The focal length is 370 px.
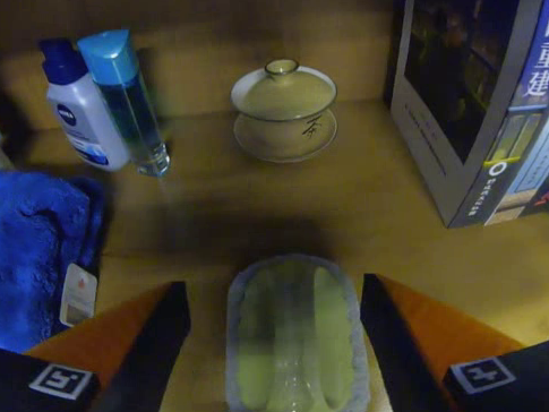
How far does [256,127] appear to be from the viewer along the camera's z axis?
0.304 meters

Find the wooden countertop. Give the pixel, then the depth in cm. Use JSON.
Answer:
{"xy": [357, 197], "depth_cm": 30.3}

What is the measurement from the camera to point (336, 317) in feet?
0.672

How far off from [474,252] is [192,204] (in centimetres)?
23.2

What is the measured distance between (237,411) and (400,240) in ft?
0.589

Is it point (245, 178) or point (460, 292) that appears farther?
point (245, 178)

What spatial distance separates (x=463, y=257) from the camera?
25.3 cm

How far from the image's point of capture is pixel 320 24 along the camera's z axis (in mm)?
309

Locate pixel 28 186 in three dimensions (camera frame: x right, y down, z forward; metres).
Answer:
(-0.172, -0.008, 0.220)

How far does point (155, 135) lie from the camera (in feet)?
1.008

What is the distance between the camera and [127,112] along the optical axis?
0.893ft

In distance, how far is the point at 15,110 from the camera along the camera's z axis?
0.365m

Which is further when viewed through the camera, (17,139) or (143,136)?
(17,139)

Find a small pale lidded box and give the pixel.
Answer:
(294, 344)

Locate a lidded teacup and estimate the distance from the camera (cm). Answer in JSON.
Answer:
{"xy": [284, 111], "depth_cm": 28.2}

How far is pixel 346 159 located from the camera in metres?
0.334

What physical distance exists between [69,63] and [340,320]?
0.948ft

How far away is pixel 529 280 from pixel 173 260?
27.0cm

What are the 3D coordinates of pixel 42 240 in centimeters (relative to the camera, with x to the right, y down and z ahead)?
(-14.7, 3.2, 20.4)
